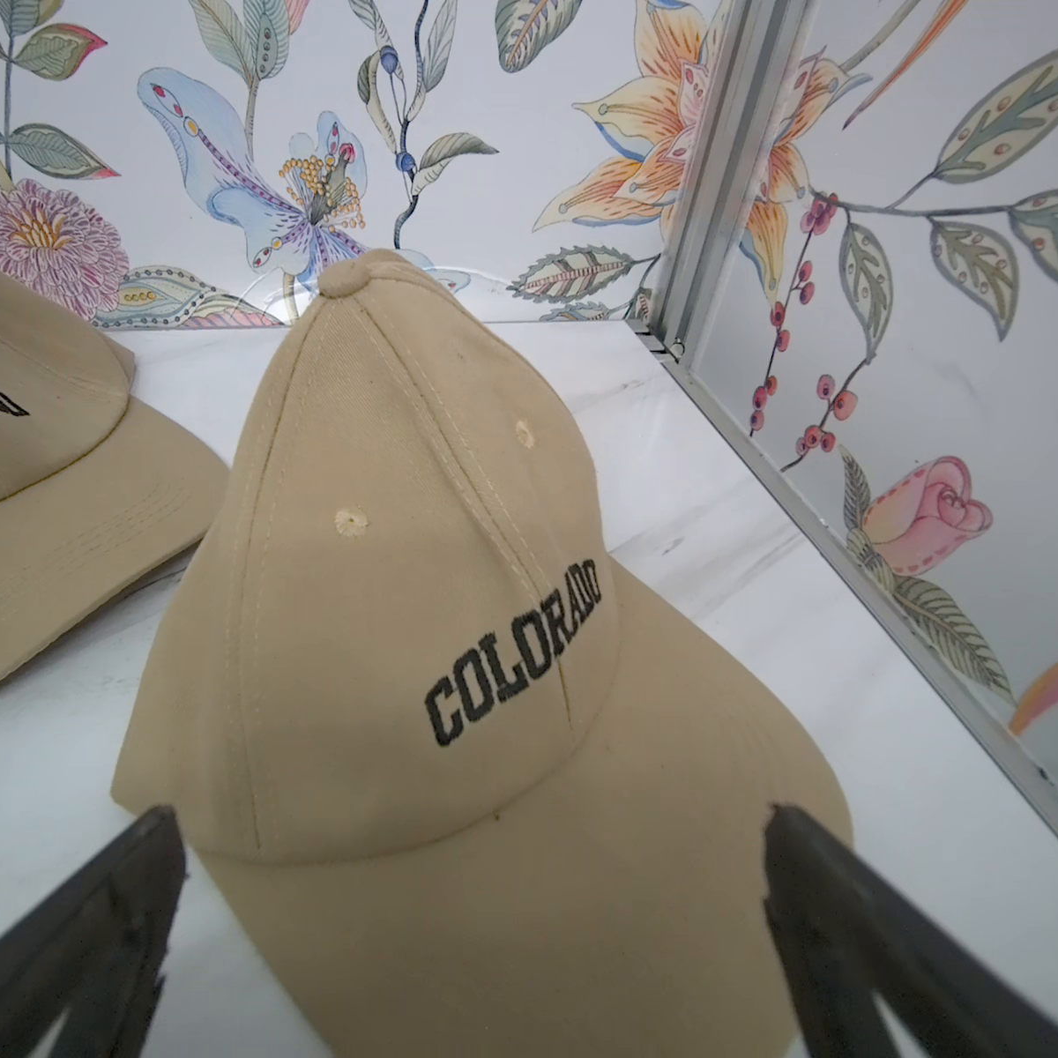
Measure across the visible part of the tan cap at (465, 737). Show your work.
Actual span ≈ 17.3 cm
Opposite edges: (246, 928), (642, 585)
Span in the image = √((642 - 246)² + (928 - 585)²) = 524 px
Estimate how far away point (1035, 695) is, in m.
0.28
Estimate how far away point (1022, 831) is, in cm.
19.5
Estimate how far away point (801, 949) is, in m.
0.09
